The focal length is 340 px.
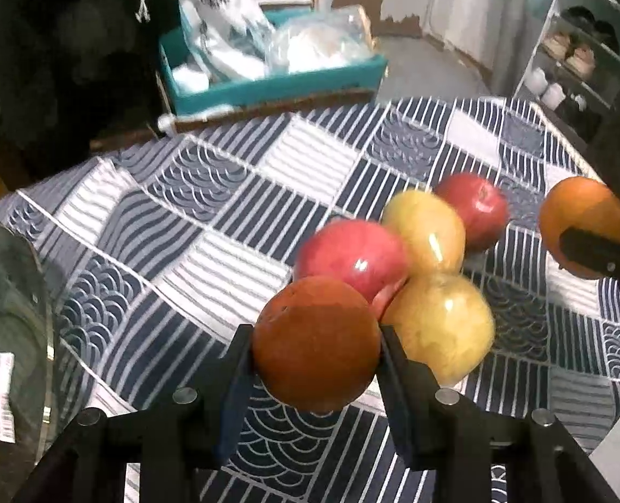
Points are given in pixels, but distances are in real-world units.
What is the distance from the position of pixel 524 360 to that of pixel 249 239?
23.8cm

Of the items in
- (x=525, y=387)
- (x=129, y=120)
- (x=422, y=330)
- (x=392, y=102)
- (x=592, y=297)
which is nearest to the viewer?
(x=422, y=330)

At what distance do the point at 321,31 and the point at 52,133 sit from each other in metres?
0.478

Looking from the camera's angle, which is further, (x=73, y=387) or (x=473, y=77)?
(x=473, y=77)

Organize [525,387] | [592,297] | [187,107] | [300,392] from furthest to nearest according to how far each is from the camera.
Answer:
1. [187,107]
2. [592,297]
3. [525,387]
4. [300,392]

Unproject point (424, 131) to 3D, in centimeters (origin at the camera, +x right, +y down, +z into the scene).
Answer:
(12.6, -13.2, 33.5)

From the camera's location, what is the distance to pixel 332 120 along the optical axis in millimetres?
315

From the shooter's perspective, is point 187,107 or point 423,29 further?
point 423,29

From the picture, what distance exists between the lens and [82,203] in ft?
0.783

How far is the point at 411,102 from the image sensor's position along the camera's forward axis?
0.348 metres

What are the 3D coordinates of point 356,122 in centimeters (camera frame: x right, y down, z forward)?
(4.7, -13.1, 32.0)

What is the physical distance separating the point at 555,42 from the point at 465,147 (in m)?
0.951

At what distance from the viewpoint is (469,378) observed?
0.676ft

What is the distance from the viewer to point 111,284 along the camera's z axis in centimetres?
19.7

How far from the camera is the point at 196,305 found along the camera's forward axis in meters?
0.208

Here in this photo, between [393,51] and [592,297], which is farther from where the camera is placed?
[393,51]

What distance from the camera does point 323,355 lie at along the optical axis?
0.305 ft

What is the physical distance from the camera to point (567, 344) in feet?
0.717

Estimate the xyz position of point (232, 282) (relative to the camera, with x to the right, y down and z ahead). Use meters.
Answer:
(-0.054, 0.022, 0.229)

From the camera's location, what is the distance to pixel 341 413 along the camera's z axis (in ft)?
0.622

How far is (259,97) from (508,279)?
390 millimetres

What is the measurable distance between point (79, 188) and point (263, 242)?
181 millimetres

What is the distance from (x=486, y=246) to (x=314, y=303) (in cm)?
20.8
